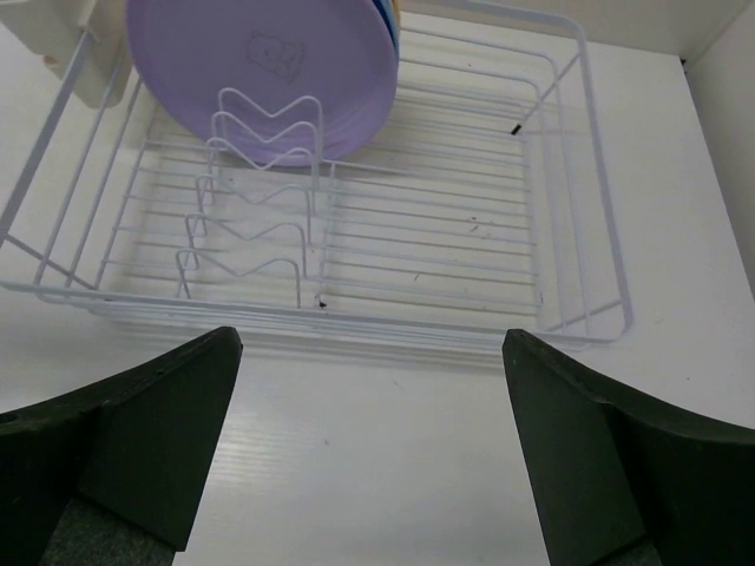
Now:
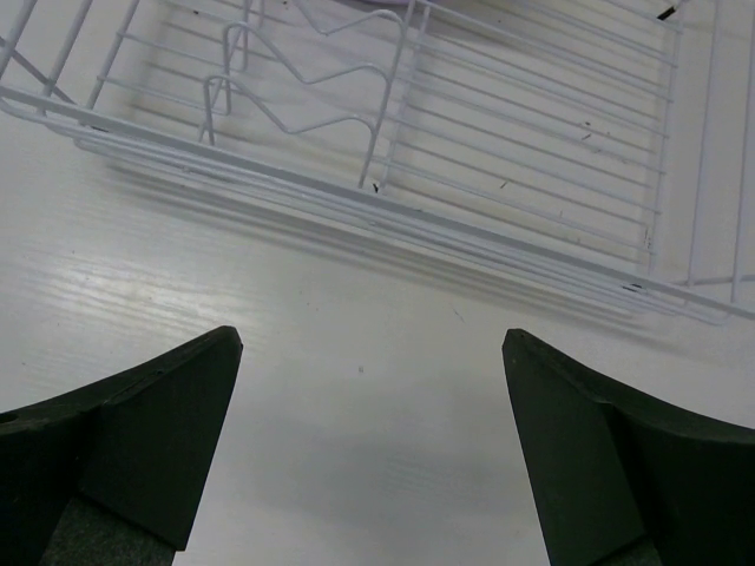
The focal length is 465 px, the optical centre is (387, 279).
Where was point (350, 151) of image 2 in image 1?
[293, 276]
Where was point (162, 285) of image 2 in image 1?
hidden
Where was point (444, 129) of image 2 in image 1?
[362, 245]
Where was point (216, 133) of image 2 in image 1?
[190, 283]
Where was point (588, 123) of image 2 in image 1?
[473, 217]
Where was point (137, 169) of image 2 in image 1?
[135, 321]
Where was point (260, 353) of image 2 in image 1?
[239, 444]
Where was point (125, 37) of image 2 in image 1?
[118, 229]
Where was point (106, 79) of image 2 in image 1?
[108, 261]
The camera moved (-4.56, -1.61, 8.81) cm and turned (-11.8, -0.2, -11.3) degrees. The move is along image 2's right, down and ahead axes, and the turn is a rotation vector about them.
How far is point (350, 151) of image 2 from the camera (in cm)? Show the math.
In image 1: (293, 276)
Lens distortion: small
Corrected for the turn = (293, 276) rotated by (11.8, 0.2, 11.3) degrees = (304, 160)
Disparity in x = 304 − 350 = -46 px
Pixels from centre = 304 − 387 = -83 px
Depth = (focal length × move right − pixels from centre × move ahead) ÷ disparity = (465 × (-4.56) − (-83) × 8.81) ÷ (-46) = (-2120.4 − (-731.23)) ÷ (-46) = -1389.17 ÷ (-46) = 30.2 cm
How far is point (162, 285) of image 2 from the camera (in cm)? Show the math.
In image 1: hidden, so can't triangulate
Depth by eye ≈ 26.9 cm
